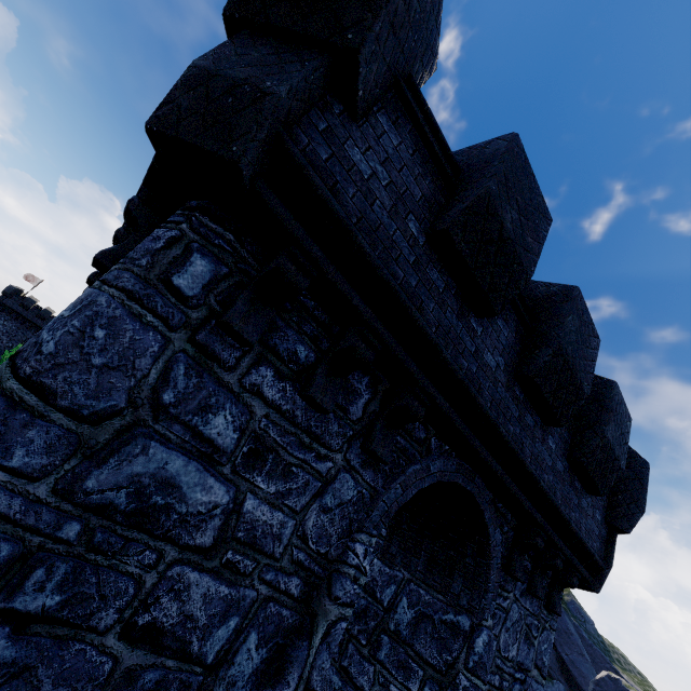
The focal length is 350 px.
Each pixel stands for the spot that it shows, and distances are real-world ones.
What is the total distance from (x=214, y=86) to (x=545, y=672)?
10186 mm

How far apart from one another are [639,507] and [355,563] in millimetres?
7694

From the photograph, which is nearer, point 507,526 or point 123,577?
point 123,577

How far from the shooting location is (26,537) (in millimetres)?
2066

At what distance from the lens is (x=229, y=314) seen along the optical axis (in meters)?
2.69

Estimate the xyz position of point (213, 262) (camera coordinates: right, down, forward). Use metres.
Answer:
(-1.08, -0.67, 2.81)

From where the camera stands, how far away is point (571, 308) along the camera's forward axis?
16.9 feet

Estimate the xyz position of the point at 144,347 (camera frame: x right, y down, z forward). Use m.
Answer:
(-1.45, 0.01, 2.48)

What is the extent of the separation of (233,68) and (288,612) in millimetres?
4607

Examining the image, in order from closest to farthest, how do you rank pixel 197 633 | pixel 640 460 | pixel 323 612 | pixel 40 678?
pixel 40 678, pixel 197 633, pixel 323 612, pixel 640 460

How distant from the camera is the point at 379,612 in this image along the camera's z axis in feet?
19.7

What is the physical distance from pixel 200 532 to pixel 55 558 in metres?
0.87

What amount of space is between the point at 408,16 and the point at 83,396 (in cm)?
414

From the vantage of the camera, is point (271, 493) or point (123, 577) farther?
point (271, 493)

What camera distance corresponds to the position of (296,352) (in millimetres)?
3283

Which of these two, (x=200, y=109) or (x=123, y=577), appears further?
(x=200, y=109)

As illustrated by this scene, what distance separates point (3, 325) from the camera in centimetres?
5278

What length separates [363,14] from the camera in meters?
2.74

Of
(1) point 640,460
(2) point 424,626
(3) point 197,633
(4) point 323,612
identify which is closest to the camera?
(3) point 197,633

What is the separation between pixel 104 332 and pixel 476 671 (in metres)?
6.22

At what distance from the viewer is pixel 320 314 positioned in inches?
137

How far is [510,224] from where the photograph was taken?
394 centimetres

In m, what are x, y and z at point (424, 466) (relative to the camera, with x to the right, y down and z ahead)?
(0.99, 1.51, 4.30)
